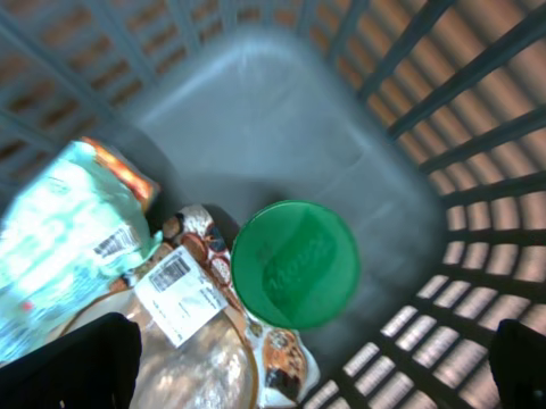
1. Measuring the gap starting at the gripper and ending at the barcode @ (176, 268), which direction would the ruler point, from the camera's view, left or right?
left
2. From the camera's view, to which side is the barcode displaced from the gripper, right or left?
left
